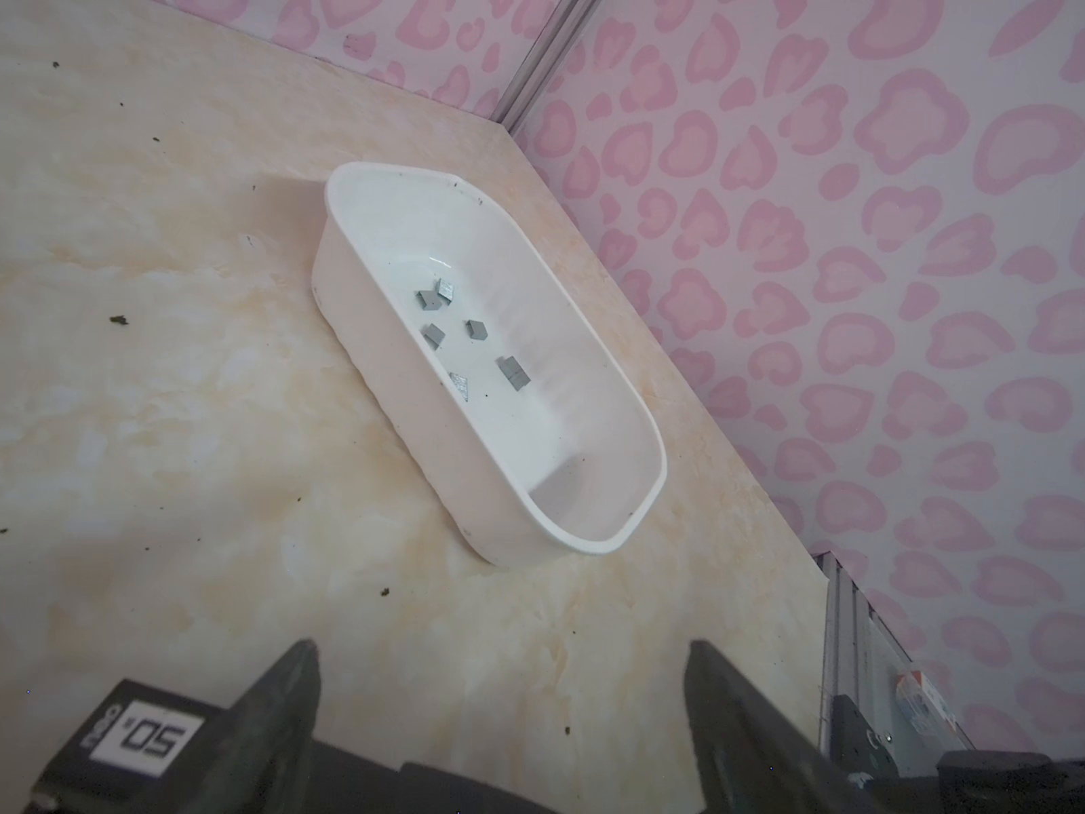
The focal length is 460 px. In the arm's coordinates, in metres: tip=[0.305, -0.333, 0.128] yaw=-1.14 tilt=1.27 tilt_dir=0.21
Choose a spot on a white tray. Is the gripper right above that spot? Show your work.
White tray: pixel (540, 462)
Where the gripper would land: (299, 748)
Error right in the picture ≈ 0.122 m
Error up in the picture ≈ 0.165 m
Picture right, in the arm's axes = (cos(yaw), sin(yaw)) = (cos(-1.14), sin(-1.14)) = (0.418, -0.909)
Picture up, in the arm's axes = (-sin(yaw), cos(yaw)) = (0.909, 0.418)
Move = error right × picture right + error up × picture up = 0.122 × (0.418, -0.909) + 0.165 × (0.909, 0.418) = (0.201, -0.042) m
New position = tip + move = (0.305, -0.333) + (0.201, -0.042) = (0.506, -0.375) m
Distance to move = √(0.201² + (-0.042)²) = 0.205 m
Lined up (within 0.02 m)? 0.205 ≥ 0.02, so no
